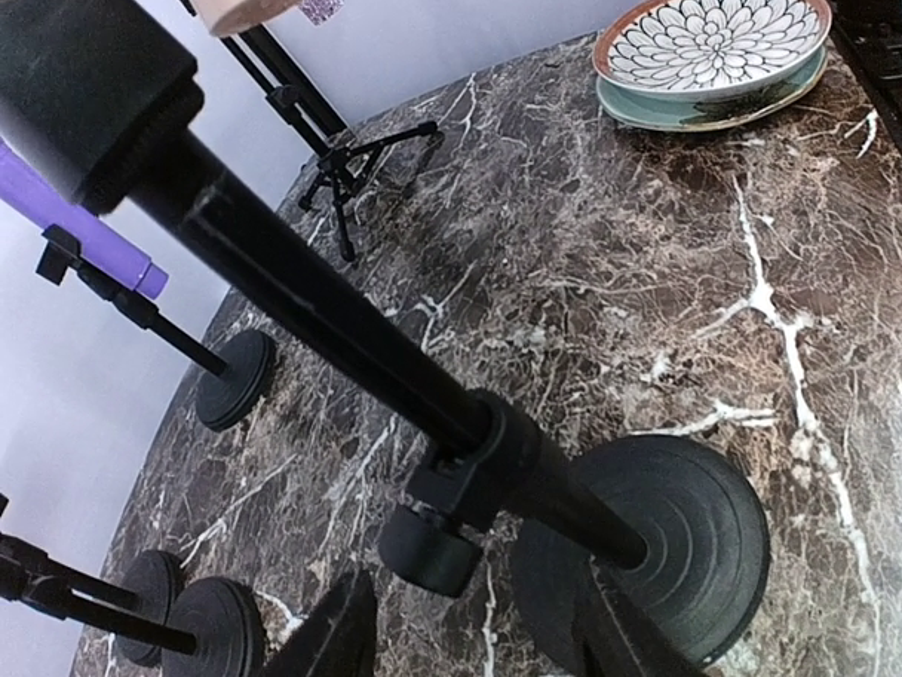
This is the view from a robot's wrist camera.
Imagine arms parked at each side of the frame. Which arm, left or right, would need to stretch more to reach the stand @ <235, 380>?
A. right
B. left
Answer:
A.
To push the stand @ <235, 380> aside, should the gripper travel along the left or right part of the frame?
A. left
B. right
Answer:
A.
